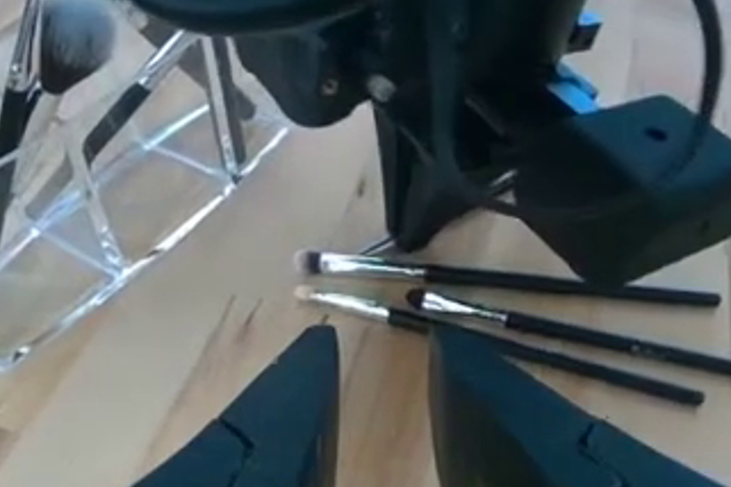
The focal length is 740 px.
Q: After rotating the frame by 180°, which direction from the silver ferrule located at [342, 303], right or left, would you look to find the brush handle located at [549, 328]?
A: Left
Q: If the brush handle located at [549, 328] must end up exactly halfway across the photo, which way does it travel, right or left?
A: Left
